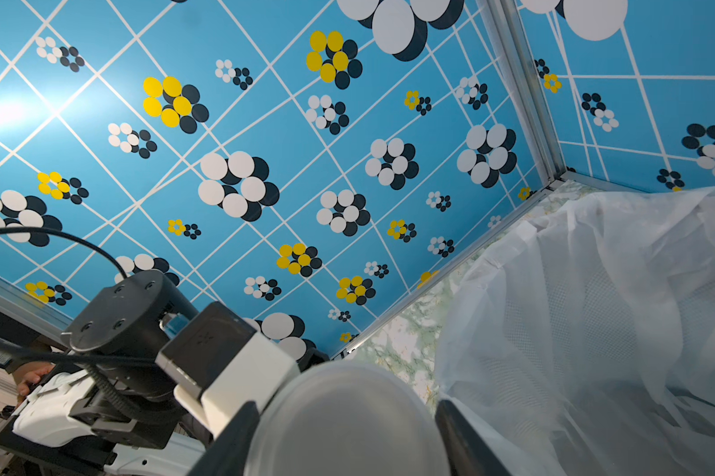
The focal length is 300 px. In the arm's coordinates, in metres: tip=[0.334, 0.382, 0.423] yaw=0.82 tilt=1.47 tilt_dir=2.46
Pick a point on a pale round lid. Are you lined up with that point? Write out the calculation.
Pale round lid: at (346, 448)
Going straight down, the gripper lands at: (341, 417)
Offset right in the image ≈ 0.007 m
Offset up in the image ≈ -0.013 m
Image right, in the arm's axes = (cos(yaw), sin(yaw)) = (cos(0.82), sin(0.82)) = (0.682, 0.731)
Image up, in the arm's axes = (-sin(yaw), cos(yaw)) = (-0.731, 0.682)
Move = offset right × image right + offset up × image up = 0.007 × (0.682, 0.731) + (-0.013) × (-0.731, 0.682) = (0.014, -0.004) m
New position = tip + move = (0.334, 0.382) + (0.014, -0.004) = (0.348, 0.378) m
Length of the move = √(0.014² + (-0.004)²) = 0.015 m
Lined up (within 0.02 m)? 0.015 < 0.02, so yes
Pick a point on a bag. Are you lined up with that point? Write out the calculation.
Bag: at (588, 310)
Going straight down, the gripper lands at: (341, 417)
Offset right in the image ≈ 0.136 m
Offset up in the image ≈ 0.164 m
Image right, in the arm's axes = (cos(yaw), sin(yaw)) = (cos(0.82), sin(0.82)) = (0.682, 0.731)
Image up, in the arm's axes = (-sin(yaw), cos(yaw)) = (-0.731, 0.682)
Move = offset right × image right + offset up × image up = 0.136 × (0.682, 0.731) + 0.164 × (-0.731, 0.682) = (-0.027, 0.211) m
New position = tip + move = (0.334, 0.382) + (-0.027, 0.211) = (0.307, 0.593) m
Length of the move = √((-0.027)² + 0.211²) = 0.213 m
Lined up (within 0.02 m)? 0.213 ≥ 0.02, so no
